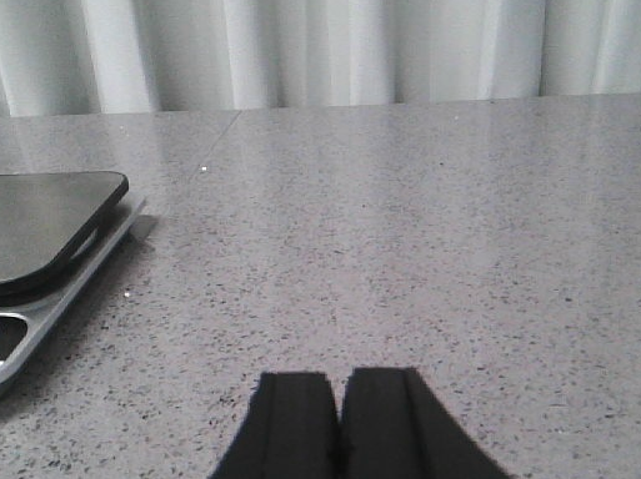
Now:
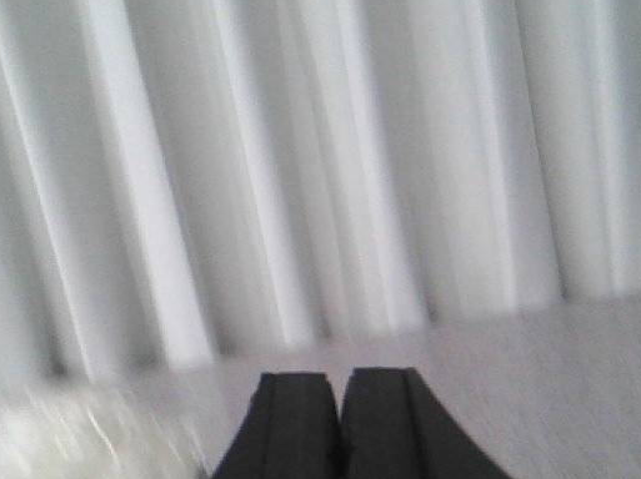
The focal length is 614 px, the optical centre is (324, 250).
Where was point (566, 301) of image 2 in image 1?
[542, 93]
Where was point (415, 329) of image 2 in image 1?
[377, 103]
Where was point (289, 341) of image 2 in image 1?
[239, 105]
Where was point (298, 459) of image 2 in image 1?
on the gripper
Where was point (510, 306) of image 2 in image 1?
[482, 93]
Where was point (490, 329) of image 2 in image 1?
[457, 111]
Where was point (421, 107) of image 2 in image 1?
out of view
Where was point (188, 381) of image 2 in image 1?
[122, 126]
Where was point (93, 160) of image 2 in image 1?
out of view
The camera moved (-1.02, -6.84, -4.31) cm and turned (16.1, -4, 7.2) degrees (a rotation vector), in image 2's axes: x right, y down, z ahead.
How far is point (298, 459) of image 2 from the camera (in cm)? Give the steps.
Match in image 1: it moves with the camera, so can't triangulate
Depth ≈ 8.3 cm
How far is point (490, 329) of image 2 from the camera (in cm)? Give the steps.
Match in image 1: (457, 111)
Lens distortion: small
With the camera's turn undone = (457, 111) rotated by (-16.1, 4, -7.2) degrees = (491, 267)
Parallax in y = 267 - 329 = -62 px
Pixels from centre = 267 - 250 = 17 px
Depth = (focal length × move down - pixels from centre × move ahead) / parallax = (614 × (-6.84) - 17 × (-4.31)) / (-62) = (-4199.76 - (-73.27)) / (-62) = -4126.49 / (-62) = 66.6 cm
